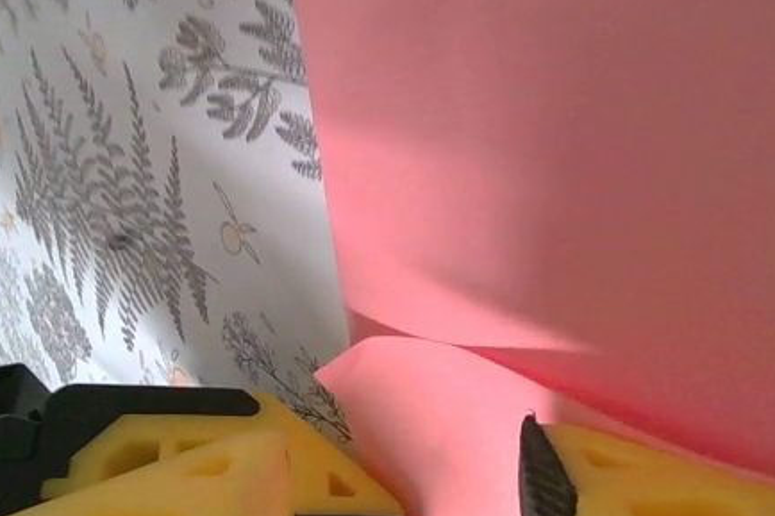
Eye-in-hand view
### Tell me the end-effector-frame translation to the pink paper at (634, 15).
2.7 centimeters right; 5.6 centimeters up; 1.4 centimeters forward

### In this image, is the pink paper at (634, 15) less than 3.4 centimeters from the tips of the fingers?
no

